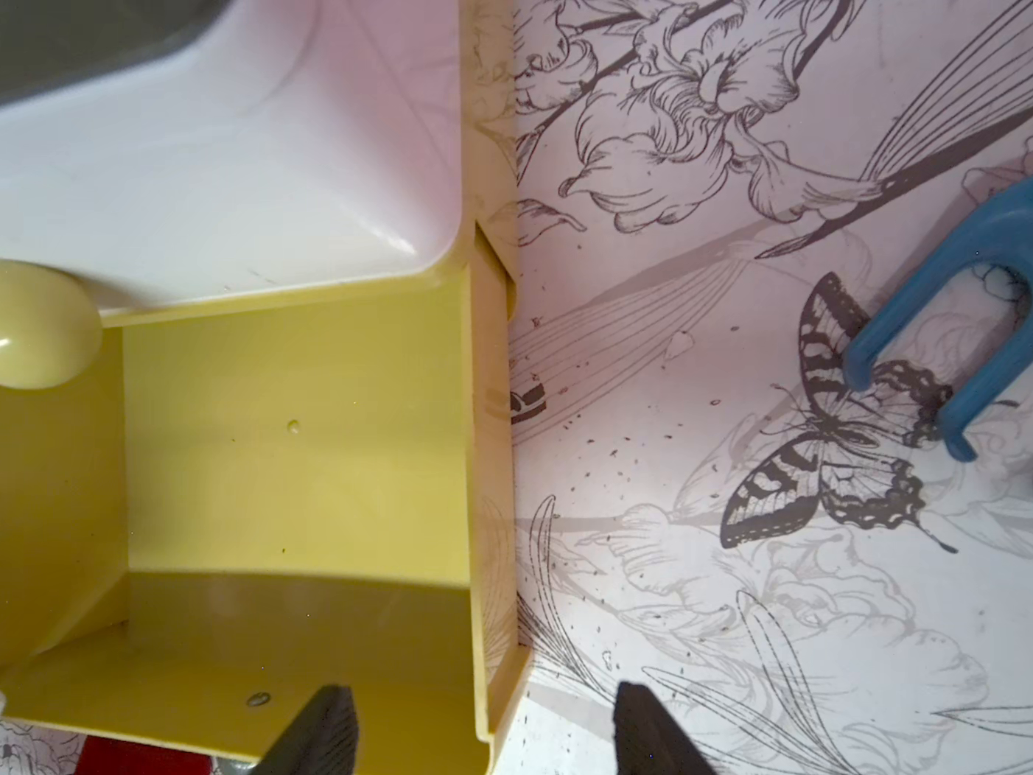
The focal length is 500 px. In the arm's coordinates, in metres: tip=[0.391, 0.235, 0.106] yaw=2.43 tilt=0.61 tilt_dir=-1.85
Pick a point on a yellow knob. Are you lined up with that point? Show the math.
Yellow knob: at (20, 323)
Where the gripper would land if it went straight down: (556, 598)
Gap right in the picture ≈ -0.104 m
Gap up in the picture ≈ 0.073 m
Picture right, in the arm's axes = (cos(yaw), sin(yaw)) = (cos(2.43), sin(2.43)) = (-0.757, 0.653)
Picture up, in the arm's axes = (-sin(yaw), cos(yaw)) = (-0.653, -0.757)
Move = gap right · picture right + gap up · picture up = -0.104 · (-0.757, 0.653) + 0.073 · (-0.653, -0.757) = (0.031, -0.123) m
Goal = tip + move = (0.391, 0.235) + (0.031, -0.123) = (0.422, 0.112) m
Length of the move = √(0.031² + (-0.123)²) = 0.127 m
Lined up (within 0.02 m)? 0.127 ≥ 0.02, so no
